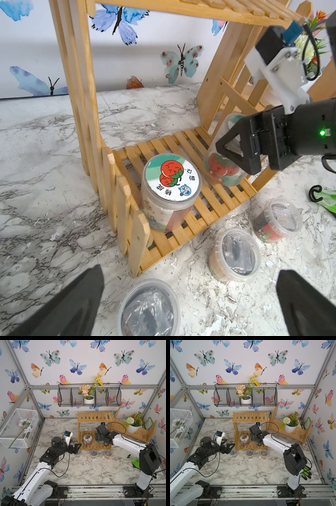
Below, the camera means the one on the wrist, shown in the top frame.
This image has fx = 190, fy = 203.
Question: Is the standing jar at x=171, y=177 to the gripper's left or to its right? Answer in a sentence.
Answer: Relative to my fingers, the standing jar at x=171, y=177 is on my left.

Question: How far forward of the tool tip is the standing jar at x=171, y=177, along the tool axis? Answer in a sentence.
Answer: Ignoring sideways offset, the standing jar at x=171, y=177 is ahead of the fingertips along the gripper's pointing direction by 6.4 inches.

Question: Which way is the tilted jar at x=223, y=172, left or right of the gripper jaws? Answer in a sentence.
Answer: Measured against the claw, the tilted jar at x=223, y=172 lies right.

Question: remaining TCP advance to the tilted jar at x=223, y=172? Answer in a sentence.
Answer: The approach depth from the fingertips to the tilted jar at x=223, y=172 is about 8.4 inches.

